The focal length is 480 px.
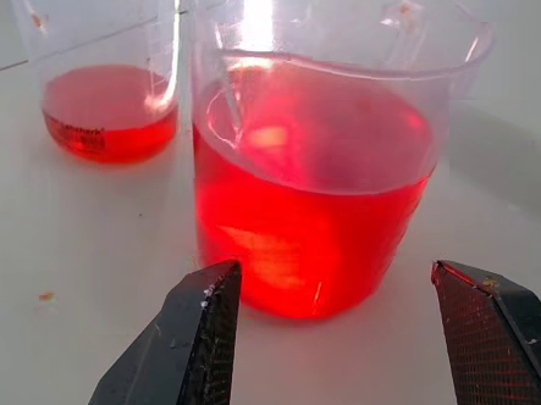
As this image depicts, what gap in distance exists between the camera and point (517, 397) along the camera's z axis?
6.4 centimetres

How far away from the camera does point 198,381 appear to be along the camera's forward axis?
65 mm

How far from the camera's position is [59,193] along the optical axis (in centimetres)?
23.0

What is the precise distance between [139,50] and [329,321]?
0.145 m

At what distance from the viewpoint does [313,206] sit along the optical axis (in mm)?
150

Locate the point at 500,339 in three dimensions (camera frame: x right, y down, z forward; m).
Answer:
(0.034, 0.021, 0.069)

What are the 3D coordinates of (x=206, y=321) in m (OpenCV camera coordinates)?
(-0.009, 0.018, 0.072)

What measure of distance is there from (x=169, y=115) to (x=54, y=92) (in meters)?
0.053

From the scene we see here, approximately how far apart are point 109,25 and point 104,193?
75mm

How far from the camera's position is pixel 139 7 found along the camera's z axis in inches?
8.41

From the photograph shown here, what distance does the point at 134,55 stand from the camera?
0.224 meters

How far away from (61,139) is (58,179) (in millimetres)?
20

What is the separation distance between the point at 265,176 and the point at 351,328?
0.249 ft

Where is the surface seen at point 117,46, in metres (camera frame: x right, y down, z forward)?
(-0.067, -0.069, 0.221)

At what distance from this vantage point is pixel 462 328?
0.086m

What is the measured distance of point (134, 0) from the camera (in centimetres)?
21.1

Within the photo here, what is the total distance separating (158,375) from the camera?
63mm

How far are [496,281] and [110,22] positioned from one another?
0.194 metres
